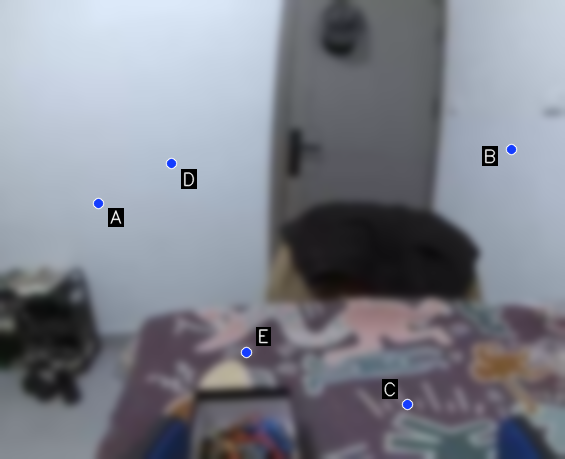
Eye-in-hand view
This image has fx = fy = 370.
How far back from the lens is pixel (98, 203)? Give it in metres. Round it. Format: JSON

{"value_m": 1.7}

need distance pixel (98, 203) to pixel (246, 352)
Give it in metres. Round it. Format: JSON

{"value_m": 1.5}

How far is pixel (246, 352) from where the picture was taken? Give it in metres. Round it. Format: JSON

{"value_m": 0.5}

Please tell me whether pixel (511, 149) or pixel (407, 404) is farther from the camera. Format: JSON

{"value": "pixel (511, 149)"}

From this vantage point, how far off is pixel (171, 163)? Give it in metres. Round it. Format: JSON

{"value_m": 1.7}

